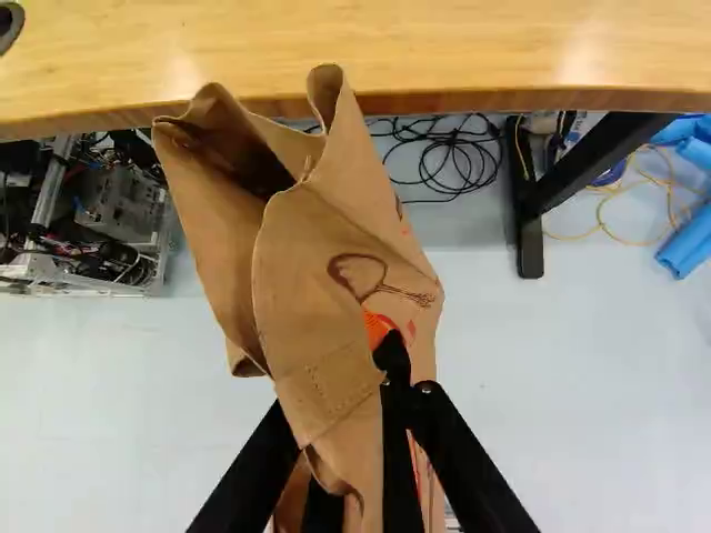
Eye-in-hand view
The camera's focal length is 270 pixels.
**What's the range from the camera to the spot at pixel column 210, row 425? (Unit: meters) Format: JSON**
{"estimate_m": 0.805}

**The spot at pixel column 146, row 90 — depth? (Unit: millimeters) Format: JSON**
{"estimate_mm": 194}

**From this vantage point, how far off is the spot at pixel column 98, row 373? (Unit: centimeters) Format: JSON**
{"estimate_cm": 85.6}

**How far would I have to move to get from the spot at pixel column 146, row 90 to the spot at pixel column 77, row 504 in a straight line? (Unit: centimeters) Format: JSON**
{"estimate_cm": 127.6}

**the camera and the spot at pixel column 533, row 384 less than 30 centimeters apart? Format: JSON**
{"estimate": false}

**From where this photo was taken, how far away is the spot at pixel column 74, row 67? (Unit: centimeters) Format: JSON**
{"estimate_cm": 20.4}

